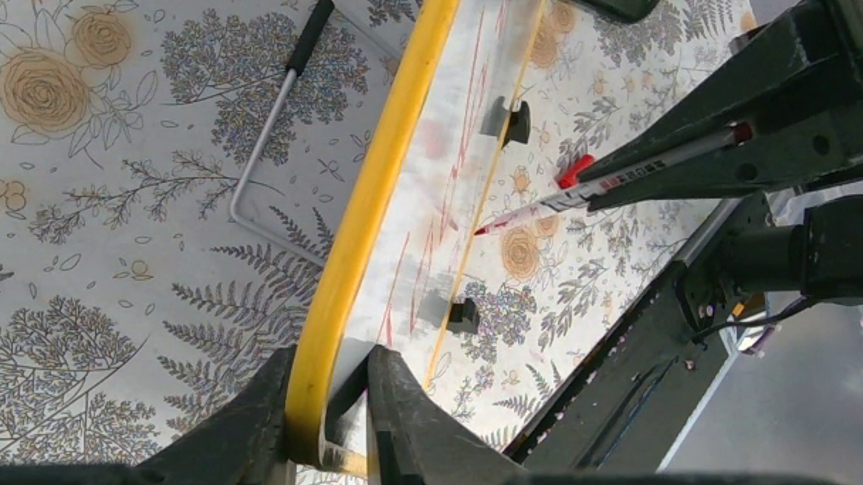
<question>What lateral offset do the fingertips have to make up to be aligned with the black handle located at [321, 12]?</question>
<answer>Left 1.4 cm</answer>
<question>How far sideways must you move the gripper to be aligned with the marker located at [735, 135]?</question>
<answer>Right 17.1 cm</answer>
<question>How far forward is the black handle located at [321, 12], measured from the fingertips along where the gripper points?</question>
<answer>About 27.9 cm</answer>
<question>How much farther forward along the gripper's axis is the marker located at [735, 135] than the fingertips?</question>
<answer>About 13.9 cm</answer>
